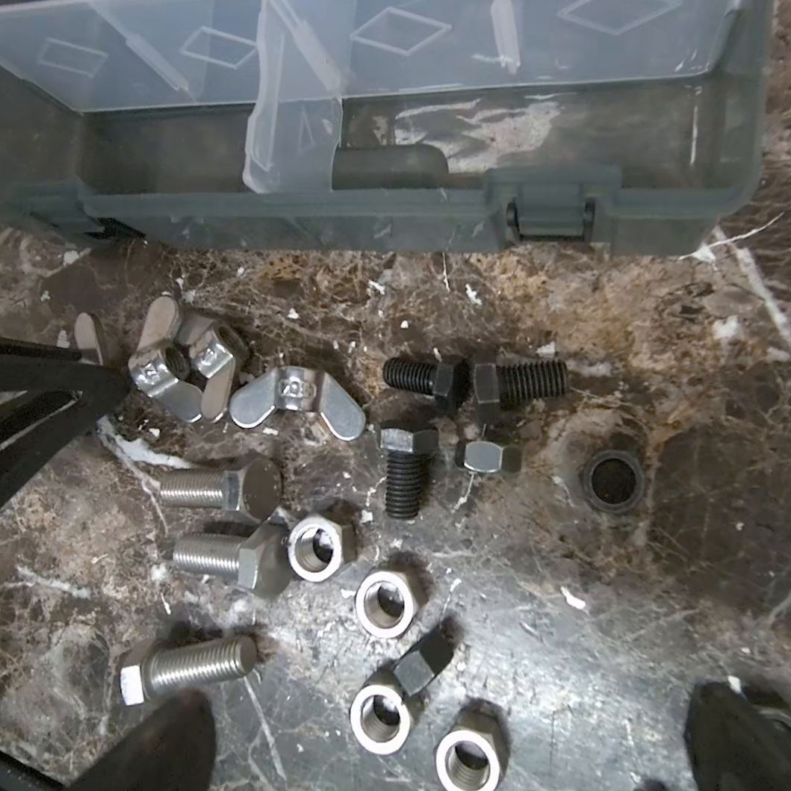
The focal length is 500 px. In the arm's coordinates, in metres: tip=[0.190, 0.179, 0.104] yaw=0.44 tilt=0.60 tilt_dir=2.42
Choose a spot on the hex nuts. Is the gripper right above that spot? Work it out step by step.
Hex nuts: pixel (387, 600)
Going straight down, the gripper lands at: (521, 595)
Gap right in the image ~ -0.053 m
Gap up in the image ~ -0.005 m
Image right, in the arm's axes = (cos(yaw), sin(yaw)) = (cos(0.44), sin(0.44)) = (0.905, 0.426)
Image up, in the arm's axes = (-sin(yaw), cos(yaw)) = (-0.426, 0.905)
Move = gap right * image right + gap up * image up = -0.053 * (0.905, 0.426) + (-0.005) * (-0.426, 0.905) = (-0.046, -0.027) m
Target = tip + move = (0.190, 0.179) + (-0.046, -0.027) = (0.144, 0.152) m
Length of the move = sqrt((-0.046)**2 + (-0.027)**2) = 0.053 m
Lined up (within 0.02 m)? 0.053 >= 0.02, so no
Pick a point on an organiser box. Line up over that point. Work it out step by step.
Organiser box: pixel (358, 216)
Going straight down, the gripper lands at: (521, 595)
Gap right in the image ~ -0.046 m
Gap up in the image ~ 0.120 m
Image right, in the arm's axes = (cos(yaw), sin(yaw)) = (cos(0.44), sin(0.44)) = (0.905, 0.426)
Image up, in the arm's axes = (-sin(yaw), cos(yaw)) = (-0.426, 0.905)
Move = gap right * image right + gap up * image up = -0.046 * (0.905, 0.426) + 0.120 * (-0.426, 0.905) = (-0.093, 0.089) m
Target = tip + move = (0.190, 0.179) + (-0.093, 0.089) = (0.097, 0.268) m
Length of the move = sqrt((-0.093)**2 + 0.089**2) = 0.129 m
Lined up already (within 0.02 m)? 0.129 >= 0.02, so no
